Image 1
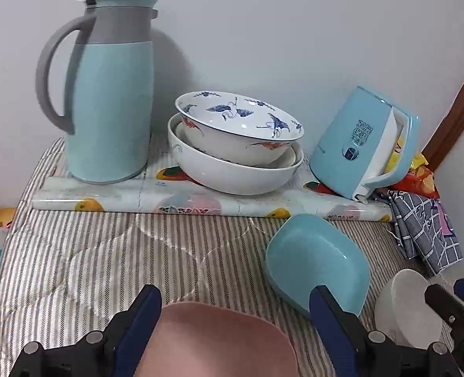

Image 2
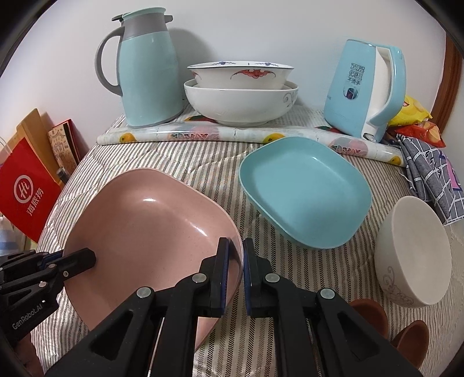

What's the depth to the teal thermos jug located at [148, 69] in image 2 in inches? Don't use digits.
Nine inches.

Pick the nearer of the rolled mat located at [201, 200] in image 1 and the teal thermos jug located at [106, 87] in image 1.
The teal thermos jug.

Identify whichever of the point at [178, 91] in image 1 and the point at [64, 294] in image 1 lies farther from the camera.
The point at [178, 91] in image 1.

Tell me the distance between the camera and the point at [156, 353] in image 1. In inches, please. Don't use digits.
Six inches.

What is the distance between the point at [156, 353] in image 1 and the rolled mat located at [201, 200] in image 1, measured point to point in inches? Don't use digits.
Seven inches.

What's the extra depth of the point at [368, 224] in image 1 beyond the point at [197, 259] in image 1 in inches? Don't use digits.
Six inches.

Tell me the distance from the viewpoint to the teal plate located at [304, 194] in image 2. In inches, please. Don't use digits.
Eight inches.

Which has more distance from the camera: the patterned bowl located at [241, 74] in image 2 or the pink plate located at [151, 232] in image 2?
The patterned bowl.

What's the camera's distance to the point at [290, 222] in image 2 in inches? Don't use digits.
Seven inches.

